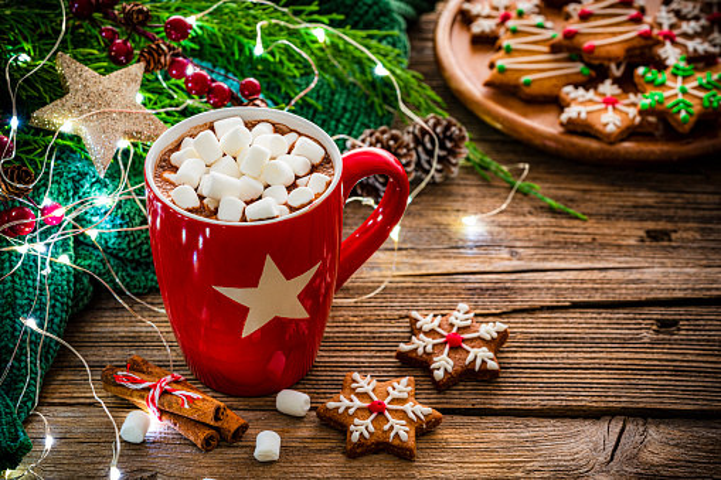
### From the camera, how far is the red mug located at [264, 266]?
Relative to the camera, the red mug located at [264, 266] sits at a depth of 17.0 in.

### Looking at this photo, what's the depth of the cinnamon stick located at [223, 428]?
The distance from the camera to the cinnamon stick located at [223, 428] is 18.1 in.

### How far is the bundle of cinnamon sticks located at [173, 408] from me, looking through this camera?
Along the camera's viewing axis, the bundle of cinnamon sticks located at [173, 408] is 18.2 in out.

### farther from camera: the spot at [570, 356] or the pile of marshmallows located at [247, 172]?
Of the spot at [570, 356] and the pile of marshmallows located at [247, 172], the one with the larger depth is the spot at [570, 356].

### The pile of marshmallows located at [247, 172] and the glitter star ornament located at [99, 109]: distance?
The segment joining the pile of marshmallows located at [247, 172] and the glitter star ornament located at [99, 109] has a length of 4.0 in.

### Which is more close to camera, the glitter star ornament located at [99, 109] or the spot at [594, 36]?
In the depth comparison of the glitter star ornament located at [99, 109] and the spot at [594, 36], the closer one is the glitter star ornament located at [99, 109].

### distance from camera to the decorated christmas cookie located at [378, 415]?
The decorated christmas cookie located at [378, 415] has a depth from the camera of 18.5 in.

### Checking: how far is the spot at [217, 339] from my camera right now?
From the viewpoint of this photo, the spot at [217, 339] is 18.0 in away.

